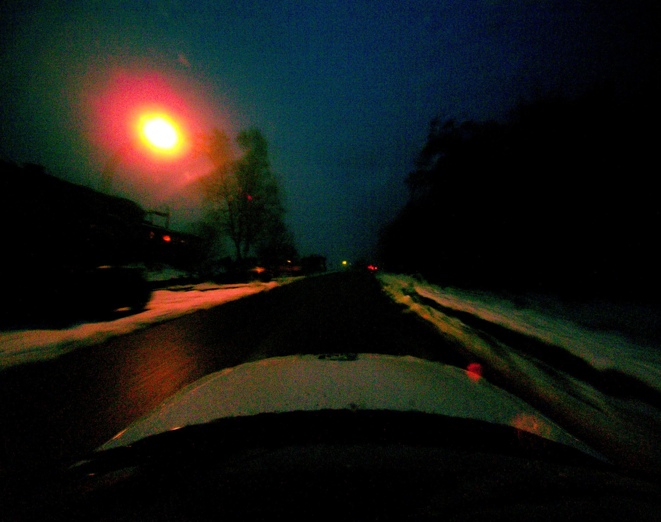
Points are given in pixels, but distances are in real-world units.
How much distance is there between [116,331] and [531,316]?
30.1ft

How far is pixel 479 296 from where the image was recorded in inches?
405

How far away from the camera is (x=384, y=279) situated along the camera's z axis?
18.7m

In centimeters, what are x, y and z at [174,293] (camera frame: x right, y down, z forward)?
(-871, 180, 1338)

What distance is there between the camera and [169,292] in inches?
538

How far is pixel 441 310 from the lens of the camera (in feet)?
21.3

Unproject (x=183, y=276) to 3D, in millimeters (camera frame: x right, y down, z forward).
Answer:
(-11171, 1215, 18287)

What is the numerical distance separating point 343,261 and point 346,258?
108 centimetres

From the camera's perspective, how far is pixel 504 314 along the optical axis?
18.5 feet

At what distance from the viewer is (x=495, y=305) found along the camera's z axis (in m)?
6.89

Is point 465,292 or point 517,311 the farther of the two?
point 465,292

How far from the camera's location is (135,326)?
19.2ft

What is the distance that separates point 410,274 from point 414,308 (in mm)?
14599

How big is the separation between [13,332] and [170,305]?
338 centimetres

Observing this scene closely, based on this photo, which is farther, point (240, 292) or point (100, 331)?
point (240, 292)

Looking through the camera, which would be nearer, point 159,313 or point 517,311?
point 517,311

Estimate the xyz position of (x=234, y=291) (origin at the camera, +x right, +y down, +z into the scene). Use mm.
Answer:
(-5098, 1600, 12534)

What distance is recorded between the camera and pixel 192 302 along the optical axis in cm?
915

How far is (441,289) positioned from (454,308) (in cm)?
505

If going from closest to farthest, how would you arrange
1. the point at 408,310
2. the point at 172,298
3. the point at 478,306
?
the point at 478,306, the point at 408,310, the point at 172,298

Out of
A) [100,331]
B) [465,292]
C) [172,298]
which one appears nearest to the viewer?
[100,331]

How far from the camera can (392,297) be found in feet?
33.8

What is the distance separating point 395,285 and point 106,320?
1225cm
